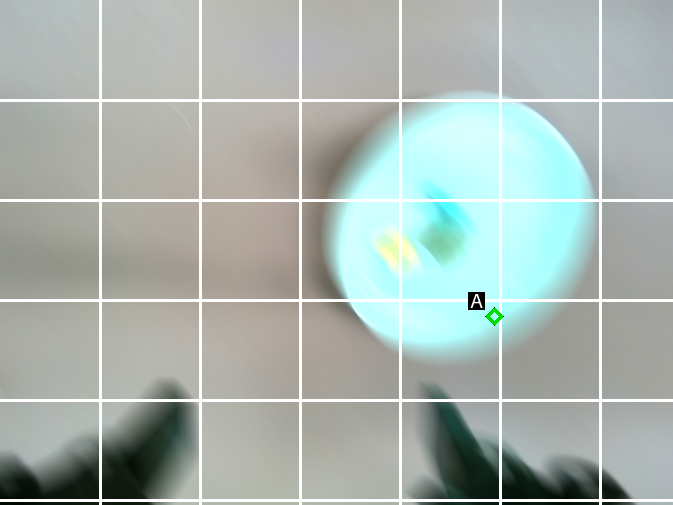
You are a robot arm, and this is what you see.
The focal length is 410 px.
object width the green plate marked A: 0.197 meters
